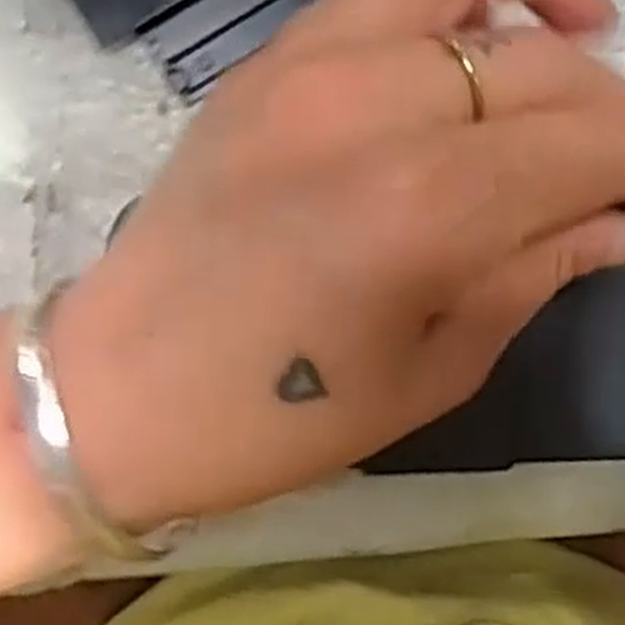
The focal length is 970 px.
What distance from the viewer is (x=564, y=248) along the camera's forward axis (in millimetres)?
182

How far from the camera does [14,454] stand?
0.169 m

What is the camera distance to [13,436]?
0.553 feet

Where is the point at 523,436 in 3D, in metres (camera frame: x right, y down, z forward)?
(0.052, 0.030, 0.239)

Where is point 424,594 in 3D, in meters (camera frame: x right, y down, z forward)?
(0.038, 0.094, 0.333)

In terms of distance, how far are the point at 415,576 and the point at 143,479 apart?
197 mm

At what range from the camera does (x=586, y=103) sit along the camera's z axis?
0.551ft

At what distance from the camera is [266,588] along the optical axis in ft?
1.131

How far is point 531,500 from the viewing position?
275 mm

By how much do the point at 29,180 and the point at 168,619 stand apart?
166mm

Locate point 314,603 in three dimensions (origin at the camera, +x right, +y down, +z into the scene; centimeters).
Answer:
(0.1, 9.5, 33.0)

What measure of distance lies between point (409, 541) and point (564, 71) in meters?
0.152

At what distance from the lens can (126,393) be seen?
166 mm

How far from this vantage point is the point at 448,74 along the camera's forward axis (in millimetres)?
160

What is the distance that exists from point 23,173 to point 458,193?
153 mm

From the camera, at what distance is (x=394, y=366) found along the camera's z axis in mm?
161
